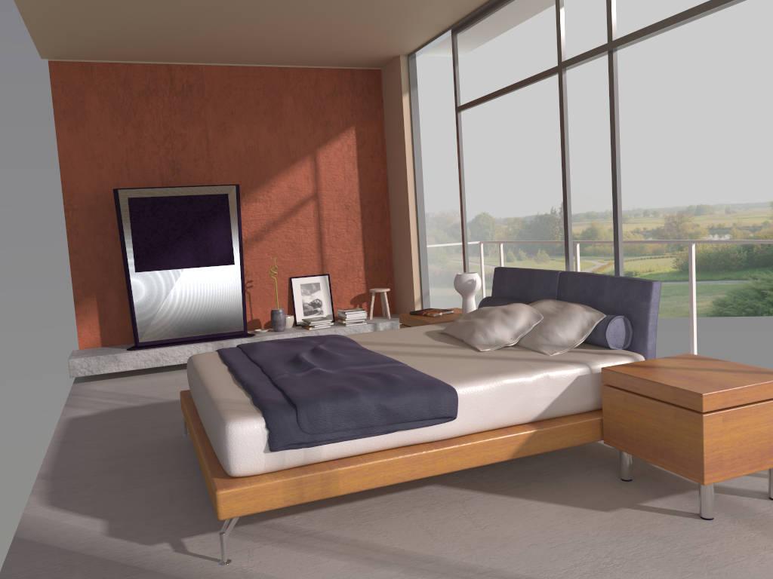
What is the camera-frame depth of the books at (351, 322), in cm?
746.3
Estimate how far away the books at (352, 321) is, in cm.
743.6
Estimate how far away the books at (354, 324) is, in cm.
745.9
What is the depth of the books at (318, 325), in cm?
734.8
